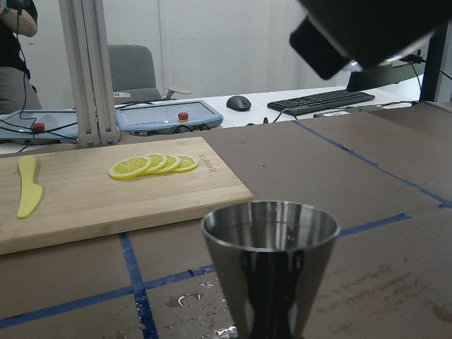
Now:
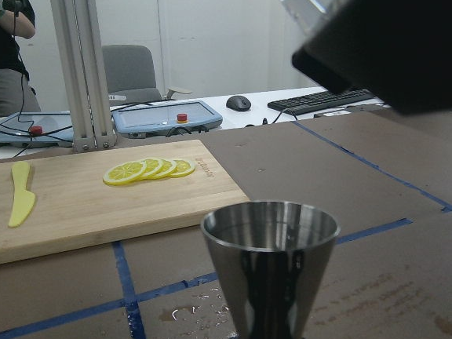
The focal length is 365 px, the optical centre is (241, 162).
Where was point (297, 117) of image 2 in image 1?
[296, 117]
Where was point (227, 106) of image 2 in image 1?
[228, 106]
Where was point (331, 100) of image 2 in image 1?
[330, 101]
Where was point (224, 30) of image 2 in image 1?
[223, 32]
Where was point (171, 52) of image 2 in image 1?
[171, 52]
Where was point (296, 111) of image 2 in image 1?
[295, 112]
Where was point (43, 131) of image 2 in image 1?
[45, 128]
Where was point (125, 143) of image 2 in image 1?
[128, 139]
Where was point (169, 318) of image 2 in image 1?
[175, 304]
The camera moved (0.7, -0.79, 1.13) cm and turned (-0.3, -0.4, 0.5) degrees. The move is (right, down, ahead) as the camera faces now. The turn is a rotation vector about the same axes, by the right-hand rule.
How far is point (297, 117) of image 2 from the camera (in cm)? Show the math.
Match in image 1: (296, 117)
Lens distortion: small
Without the rotation = (296, 117) rotated by (0.3, 0.4, -0.5) degrees = (298, 115)
Parallax in y = 115 - 117 = -2 px, too small to triangulate
Estimated depth ≈ 118.8 cm
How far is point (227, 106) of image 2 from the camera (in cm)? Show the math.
Match in image 1: (228, 106)
Lens distortion: small
Without the rotation = (228, 106) rotated by (0.3, 0.4, -0.5) degrees = (230, 104)
Parallax in x = 230 - 227 = 3 px, too small to triangulate
Estimated depth ≈ 129.0 cm
